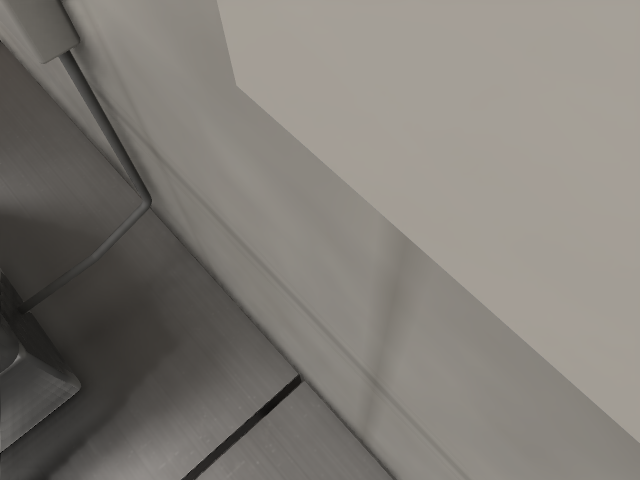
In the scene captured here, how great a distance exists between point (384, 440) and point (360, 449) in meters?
0.137

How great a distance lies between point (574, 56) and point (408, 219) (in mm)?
102

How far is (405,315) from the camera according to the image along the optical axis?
0.287m

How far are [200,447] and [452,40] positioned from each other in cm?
67.9

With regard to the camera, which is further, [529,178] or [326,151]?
[326,151]

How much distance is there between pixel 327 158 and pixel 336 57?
0.058 metres

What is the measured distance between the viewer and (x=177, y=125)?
1.339 ft

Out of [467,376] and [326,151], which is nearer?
[326,151]

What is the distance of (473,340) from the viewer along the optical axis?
0.240 m

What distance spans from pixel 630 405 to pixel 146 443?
660 mm

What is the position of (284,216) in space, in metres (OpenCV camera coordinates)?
(-0.021, -0.014, 0.343)

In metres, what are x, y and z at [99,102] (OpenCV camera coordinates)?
(-0.241, -0.151, 0.621)

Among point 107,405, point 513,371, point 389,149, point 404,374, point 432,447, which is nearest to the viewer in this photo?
point 389,149

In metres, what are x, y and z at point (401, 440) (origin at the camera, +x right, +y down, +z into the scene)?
(0.073, 0.179, 0.505)

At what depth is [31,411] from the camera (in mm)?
679

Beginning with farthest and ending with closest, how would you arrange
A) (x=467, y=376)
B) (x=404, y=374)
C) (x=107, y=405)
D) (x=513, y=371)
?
(x=107, y=405) > (x=404, y=374) > (x=467, y=376) > (x=513, y=371)

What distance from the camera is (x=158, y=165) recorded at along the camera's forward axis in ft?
1.910

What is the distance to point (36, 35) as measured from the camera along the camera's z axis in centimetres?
44.6

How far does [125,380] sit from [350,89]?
26.54 inches

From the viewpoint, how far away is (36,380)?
0.642m

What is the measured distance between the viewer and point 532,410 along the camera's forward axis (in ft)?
0.784

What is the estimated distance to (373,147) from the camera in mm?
189

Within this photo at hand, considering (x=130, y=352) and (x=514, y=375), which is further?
(x=130, y=352)
